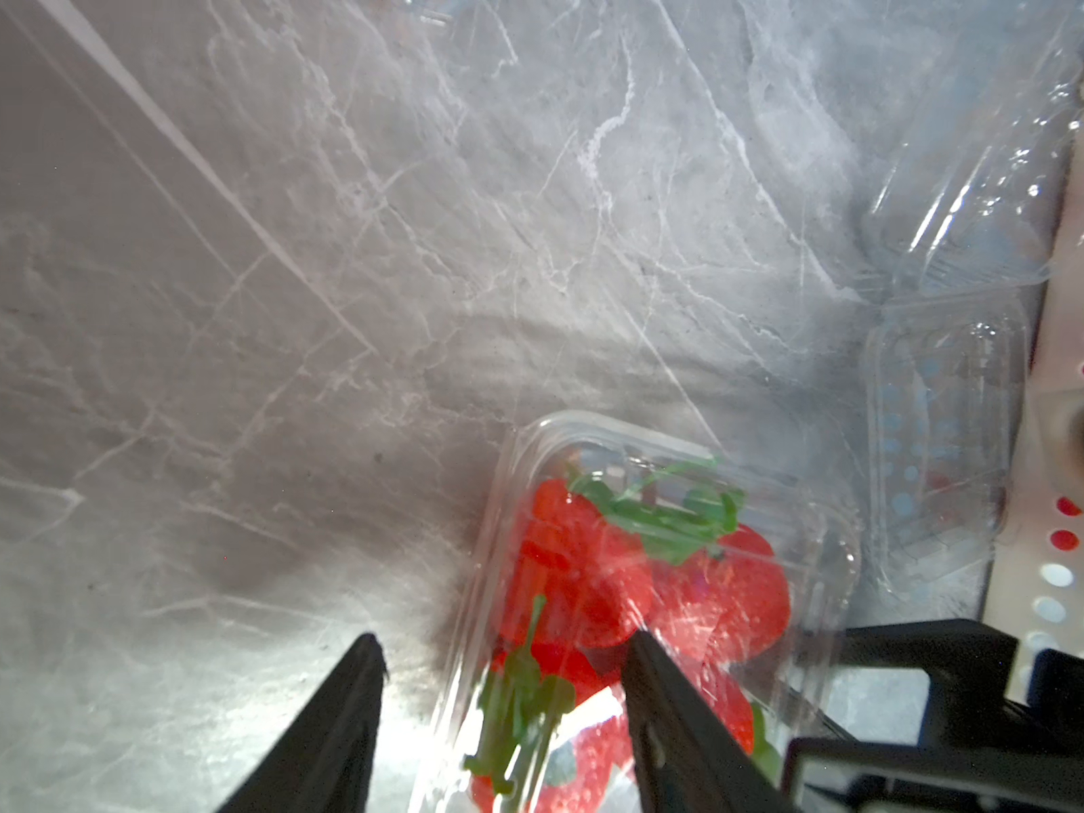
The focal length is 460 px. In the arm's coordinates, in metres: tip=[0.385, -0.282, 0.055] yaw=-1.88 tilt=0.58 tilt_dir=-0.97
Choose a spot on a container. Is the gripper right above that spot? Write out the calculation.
Container: at (948, 348)
Spot straight below the gripper: (461, 584)
Error right in the picture ≈ 0.224 m
Error up in the picture ≈ 0.068 m
Picture right, in the arm's axes = (cos(yaw), sin(yaw)) = (cos(-1.88), sin(-1.88)) = (-0.304, -0.953)
Picture up, in the arm's axes = (-sin(yaw), cos(yaw)) = (0.953, -0.304)
Move = error right × picture right + error up × picture up = 0.224 × (-0.304, -0.953) + 0.068 × (0.953, -0.304) = (-0.003, -0.234) m
New position = tip + move = (0.385, -0.282) + (-0.003, -0.234) = (0.382, -0.516) m
Length of the move = √((-0.003)² + (-0.234)²) = 0.234 m
Lined up (within 0.02 m)? 0.234 ≥ 0.02, so no
